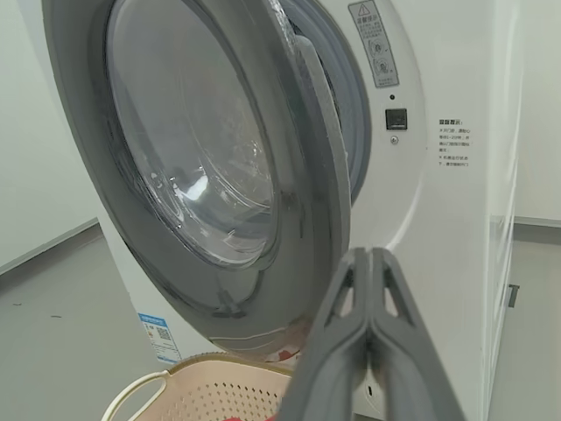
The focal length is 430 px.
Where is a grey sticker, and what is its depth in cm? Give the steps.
Pixel: (365, 13)
Opposite edges: (361, 2), (389, 86)
Size in the image = sqrt((389 - 361)**2 + (86 - 2)**2) = 89 px
True size ~ 8.0 cm
Distance = focal length * true size / size in the image = 430 * 8.0 / 89 = 38.7 cm
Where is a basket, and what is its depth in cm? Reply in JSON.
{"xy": [217, 387], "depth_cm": 65.6}
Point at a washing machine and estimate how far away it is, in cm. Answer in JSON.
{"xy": [287, 57], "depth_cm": 25.0}
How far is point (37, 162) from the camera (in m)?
1.254
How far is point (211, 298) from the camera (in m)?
0.434
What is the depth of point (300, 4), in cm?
41.1
